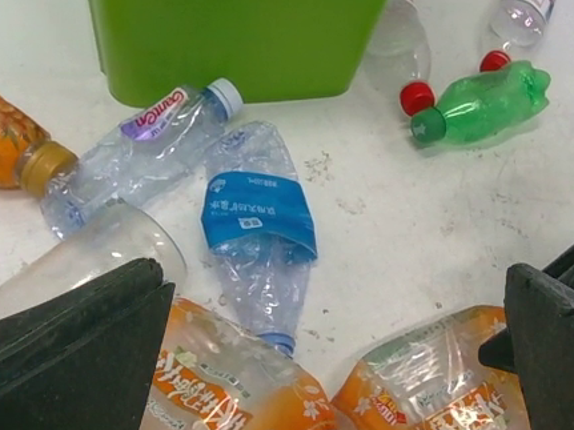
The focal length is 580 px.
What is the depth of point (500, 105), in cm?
55.9
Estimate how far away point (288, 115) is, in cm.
53.8
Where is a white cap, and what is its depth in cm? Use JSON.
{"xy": [220, 87], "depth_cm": 47.5}
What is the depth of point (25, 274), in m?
0.347
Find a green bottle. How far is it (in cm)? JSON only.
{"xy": [490, 100], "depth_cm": 55.1}
